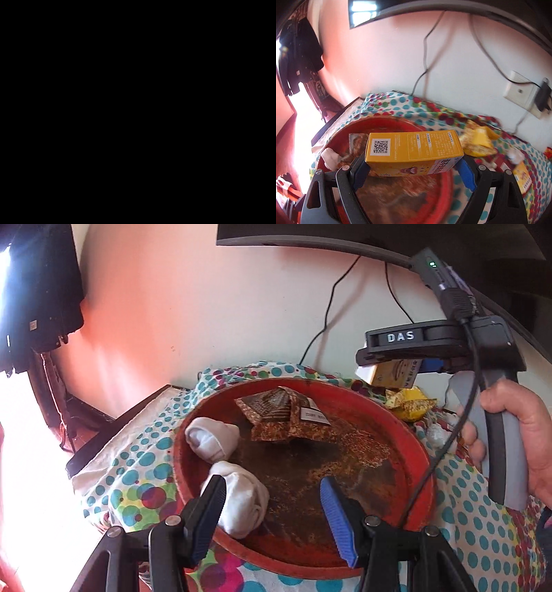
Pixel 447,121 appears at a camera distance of 31.1cm.
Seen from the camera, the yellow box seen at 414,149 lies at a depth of 8.6cm.
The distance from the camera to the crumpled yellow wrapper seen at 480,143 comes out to 19.1cm.
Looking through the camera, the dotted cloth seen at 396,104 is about 37.2cm away.
